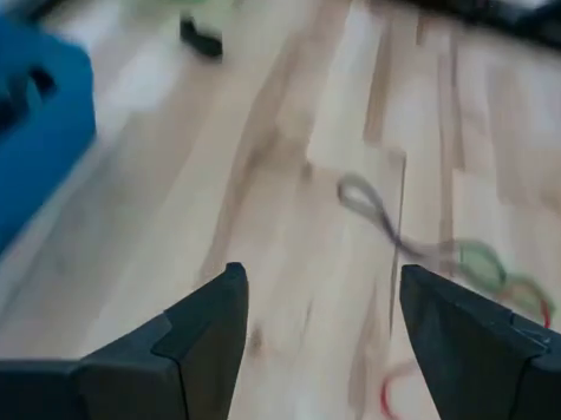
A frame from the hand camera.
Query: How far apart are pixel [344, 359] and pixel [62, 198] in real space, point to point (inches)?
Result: Straight line: 8 inches.
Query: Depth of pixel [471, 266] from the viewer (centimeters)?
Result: Depth: 28 centimeters.
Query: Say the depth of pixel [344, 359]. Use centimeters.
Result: 23 centimeters or so.
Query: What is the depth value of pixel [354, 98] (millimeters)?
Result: About 375 millimeters.
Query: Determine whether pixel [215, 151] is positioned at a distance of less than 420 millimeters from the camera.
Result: Yes
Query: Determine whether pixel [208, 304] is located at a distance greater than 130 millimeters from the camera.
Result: No
